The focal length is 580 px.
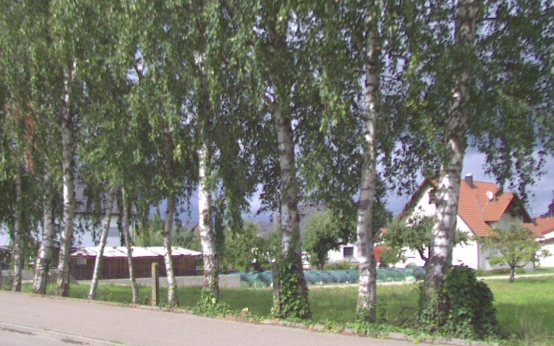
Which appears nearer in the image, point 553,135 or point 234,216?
point 553,135

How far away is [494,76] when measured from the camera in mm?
7694

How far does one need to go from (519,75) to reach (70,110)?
944 cm

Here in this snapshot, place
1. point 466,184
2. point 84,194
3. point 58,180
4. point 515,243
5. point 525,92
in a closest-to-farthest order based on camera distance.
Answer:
1. point 466,184
2. point 525,92
3. point 58,180
4. point 84,194
5. point 515,243

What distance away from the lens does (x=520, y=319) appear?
809cm

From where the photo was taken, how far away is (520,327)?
836 cm

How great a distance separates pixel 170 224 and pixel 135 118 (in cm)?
226

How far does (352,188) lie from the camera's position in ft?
28.5

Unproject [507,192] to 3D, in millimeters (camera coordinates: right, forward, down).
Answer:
(3735, 9945, 330)

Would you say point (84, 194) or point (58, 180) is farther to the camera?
point (84, 194)

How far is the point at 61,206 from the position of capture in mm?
13972

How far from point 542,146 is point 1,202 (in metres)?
12.7

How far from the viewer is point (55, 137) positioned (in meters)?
14.5

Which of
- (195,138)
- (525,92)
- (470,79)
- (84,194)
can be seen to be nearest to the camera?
(470,79)

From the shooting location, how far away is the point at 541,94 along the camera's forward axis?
8360 mm

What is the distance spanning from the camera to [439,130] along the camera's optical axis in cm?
813

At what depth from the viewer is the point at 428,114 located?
8705mm

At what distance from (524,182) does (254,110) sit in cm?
407

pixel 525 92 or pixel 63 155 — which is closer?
pixel 525 92

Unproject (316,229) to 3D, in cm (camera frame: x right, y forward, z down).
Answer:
(341, 5183, 494)

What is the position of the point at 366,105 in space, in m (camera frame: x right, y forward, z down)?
(1.31, 8.94, -0.96)

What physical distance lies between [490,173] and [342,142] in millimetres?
2834

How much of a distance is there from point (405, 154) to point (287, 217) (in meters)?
2.35
